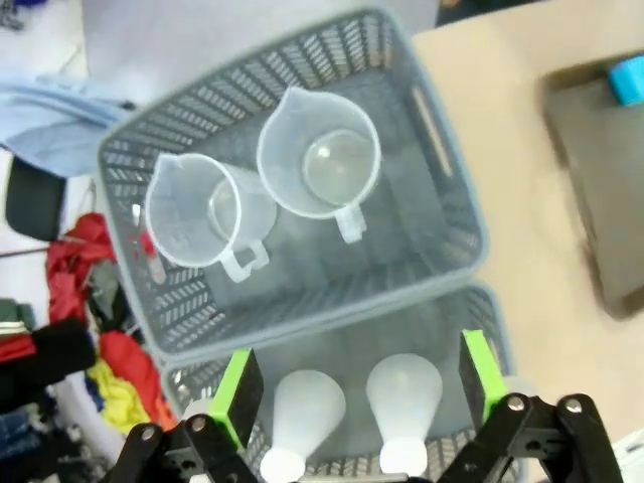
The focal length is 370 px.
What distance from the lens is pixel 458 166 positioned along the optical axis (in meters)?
0.25

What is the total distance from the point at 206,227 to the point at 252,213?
0.08 meters

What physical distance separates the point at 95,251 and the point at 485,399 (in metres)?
1.54

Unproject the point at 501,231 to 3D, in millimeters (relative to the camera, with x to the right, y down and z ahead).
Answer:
(189, -17, 363)

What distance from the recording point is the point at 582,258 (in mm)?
346

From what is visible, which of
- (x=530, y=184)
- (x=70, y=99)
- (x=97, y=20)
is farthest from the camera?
(x=97, y=20)

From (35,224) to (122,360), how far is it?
64.5 cm

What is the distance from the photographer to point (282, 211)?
39.5 centimetres

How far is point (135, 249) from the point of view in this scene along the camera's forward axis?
1.052 feet

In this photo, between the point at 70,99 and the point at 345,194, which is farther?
the point at 70,99

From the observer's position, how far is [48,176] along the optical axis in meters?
1.07

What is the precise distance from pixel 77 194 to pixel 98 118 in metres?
0.72

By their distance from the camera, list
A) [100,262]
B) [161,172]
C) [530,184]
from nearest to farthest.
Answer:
1. [161,172]
2. [530,184]
3. [100,262]

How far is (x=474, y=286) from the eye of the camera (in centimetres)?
24.9

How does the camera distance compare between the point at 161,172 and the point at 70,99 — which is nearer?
the point at 161,172

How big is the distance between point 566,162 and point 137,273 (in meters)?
0.46

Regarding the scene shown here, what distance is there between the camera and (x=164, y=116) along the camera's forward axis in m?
0.31

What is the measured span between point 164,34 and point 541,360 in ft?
5.93

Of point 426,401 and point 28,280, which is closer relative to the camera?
point 426,401

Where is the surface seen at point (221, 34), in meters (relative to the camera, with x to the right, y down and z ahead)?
(-0.439, -0.899, 1.324)

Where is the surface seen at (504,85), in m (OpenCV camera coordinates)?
(0.198, -0.179, 0.343)

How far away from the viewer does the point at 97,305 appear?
1.35 metres

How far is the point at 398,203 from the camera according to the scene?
0.37 meters
